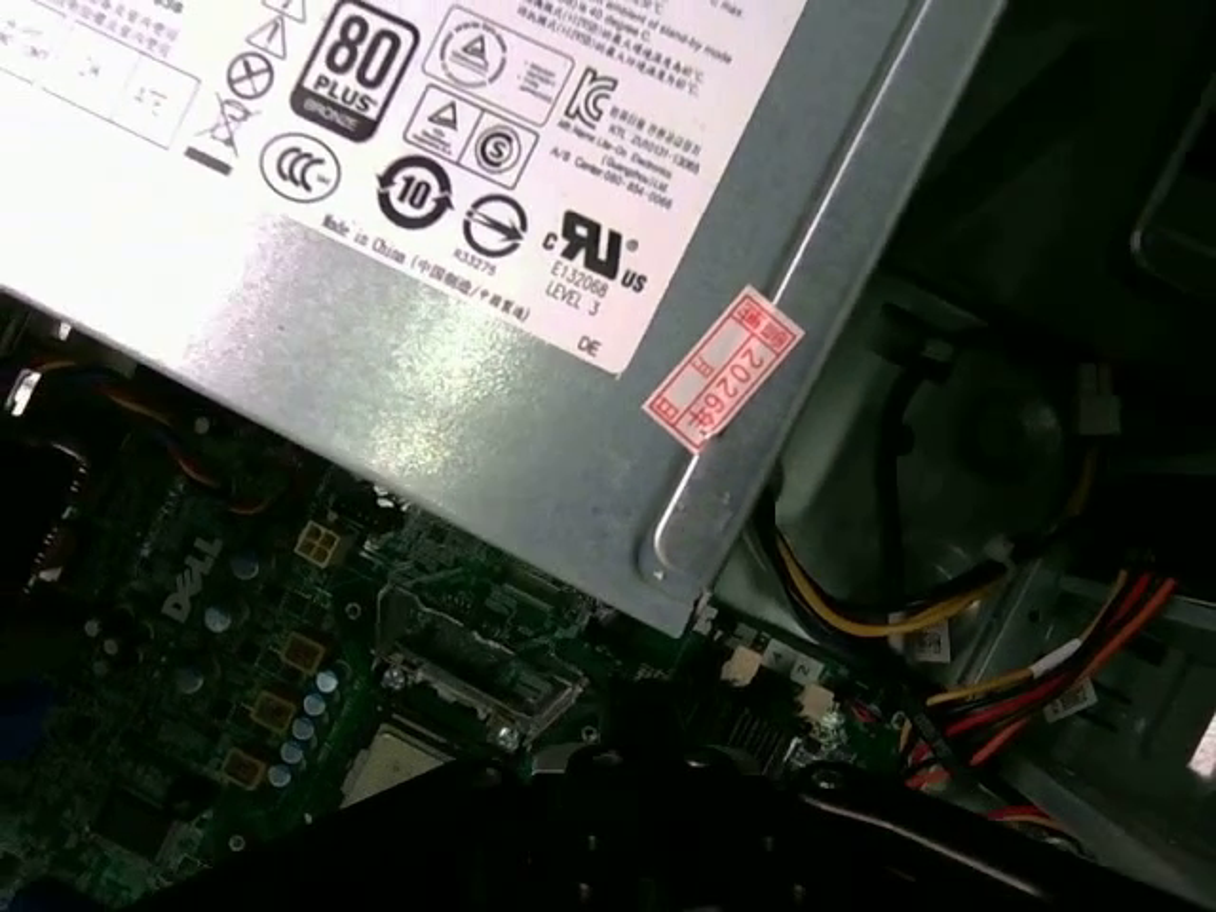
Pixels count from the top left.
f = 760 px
The distance between the lens and the metal cover is 3 in.
